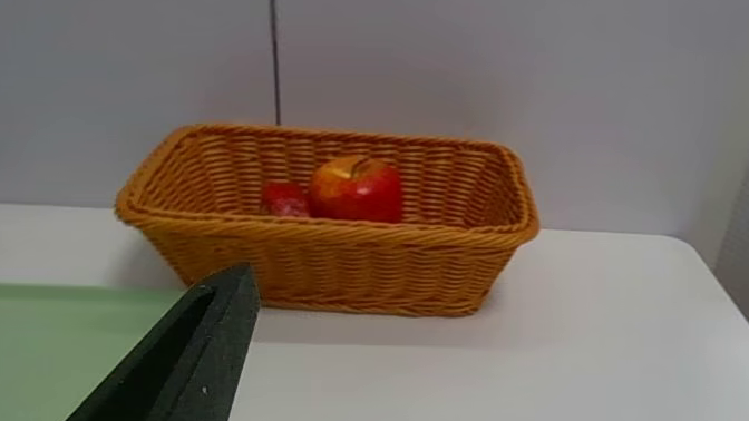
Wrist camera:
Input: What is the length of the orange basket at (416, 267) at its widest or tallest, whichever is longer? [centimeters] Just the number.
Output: 27.7
